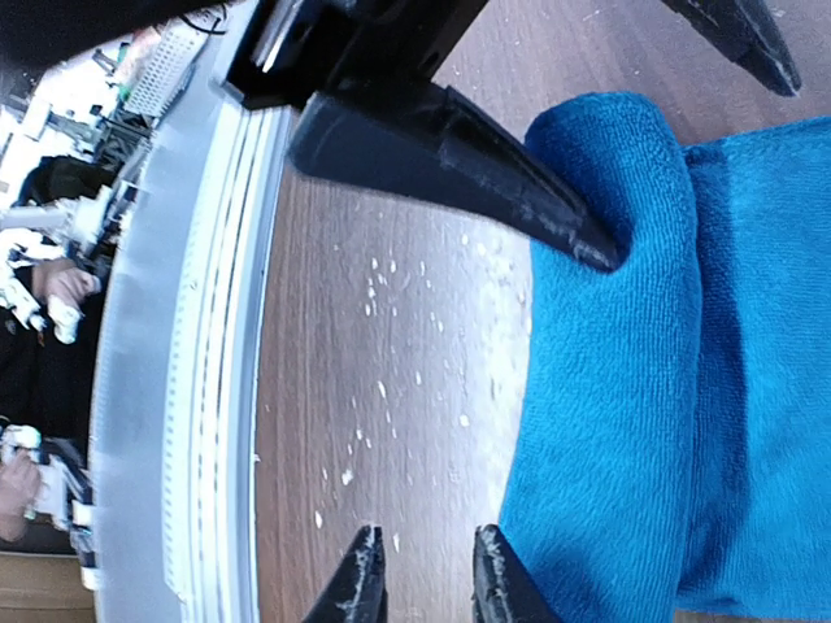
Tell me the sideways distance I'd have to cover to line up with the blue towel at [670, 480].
It's 5.1 centimetres to the right.

